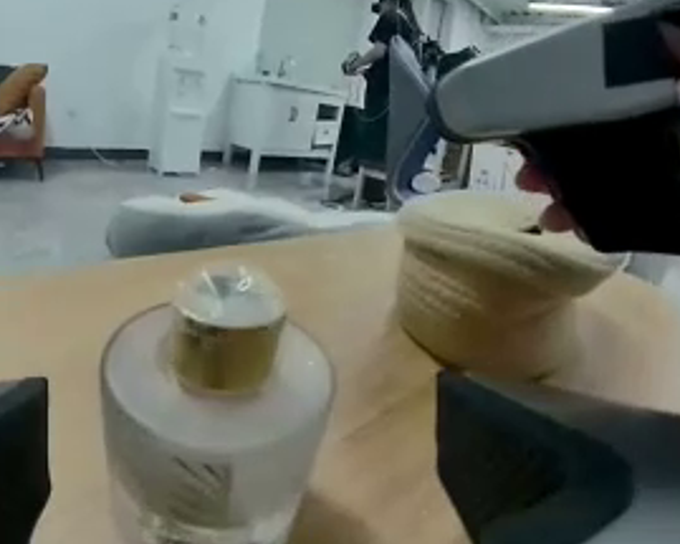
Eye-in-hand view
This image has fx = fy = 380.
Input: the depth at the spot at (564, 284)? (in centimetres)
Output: 21.7 cm.
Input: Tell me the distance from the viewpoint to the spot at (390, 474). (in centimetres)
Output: 18.0 cm.
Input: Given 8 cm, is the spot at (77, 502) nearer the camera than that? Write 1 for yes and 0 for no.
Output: 0
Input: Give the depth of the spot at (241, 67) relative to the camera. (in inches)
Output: 116.5 in.
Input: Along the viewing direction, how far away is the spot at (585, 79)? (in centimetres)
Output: 10.3 cm.
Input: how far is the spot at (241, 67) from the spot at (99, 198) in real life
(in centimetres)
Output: 197.3 cm.
